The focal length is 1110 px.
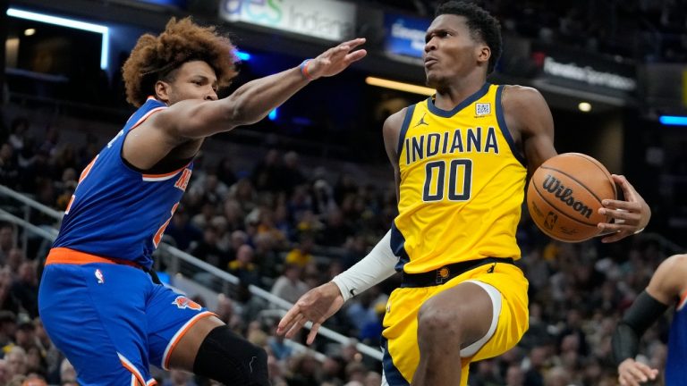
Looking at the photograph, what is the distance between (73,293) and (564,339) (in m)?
10.7

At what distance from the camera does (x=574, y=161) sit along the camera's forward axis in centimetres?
524

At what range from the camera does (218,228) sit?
45.9ft

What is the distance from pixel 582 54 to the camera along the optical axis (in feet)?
74.8

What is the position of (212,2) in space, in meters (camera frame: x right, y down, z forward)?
(-2.10, -3.05, 17.69)

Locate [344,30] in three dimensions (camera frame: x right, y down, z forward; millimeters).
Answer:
(23, -2840, 19344)

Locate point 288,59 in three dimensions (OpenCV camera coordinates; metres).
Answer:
(-1.15, -2.79, 23.08)

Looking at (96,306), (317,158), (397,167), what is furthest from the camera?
(317,158)

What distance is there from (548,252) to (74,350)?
1537 cm

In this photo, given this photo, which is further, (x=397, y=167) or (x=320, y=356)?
(x=320, y=356)

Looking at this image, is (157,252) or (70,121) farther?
(70,121)

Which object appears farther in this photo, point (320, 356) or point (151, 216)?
point (320, 356)

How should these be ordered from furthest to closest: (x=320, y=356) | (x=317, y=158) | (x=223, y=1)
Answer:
1. (x=317, y=158)
2. (x=223, y=1)
3. (x=320, y=356)

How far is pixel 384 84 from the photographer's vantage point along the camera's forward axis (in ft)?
79.8

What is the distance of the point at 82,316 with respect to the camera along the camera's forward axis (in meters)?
4.92

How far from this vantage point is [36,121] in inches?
693

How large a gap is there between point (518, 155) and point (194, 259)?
25.4 feet

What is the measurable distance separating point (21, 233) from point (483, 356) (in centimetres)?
873

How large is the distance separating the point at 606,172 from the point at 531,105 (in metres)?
0.51

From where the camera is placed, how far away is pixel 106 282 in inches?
196

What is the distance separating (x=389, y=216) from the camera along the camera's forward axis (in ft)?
58.5

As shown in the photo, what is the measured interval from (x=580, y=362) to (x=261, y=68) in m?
11.3

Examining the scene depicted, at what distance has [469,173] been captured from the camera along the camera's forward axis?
17.6 ft
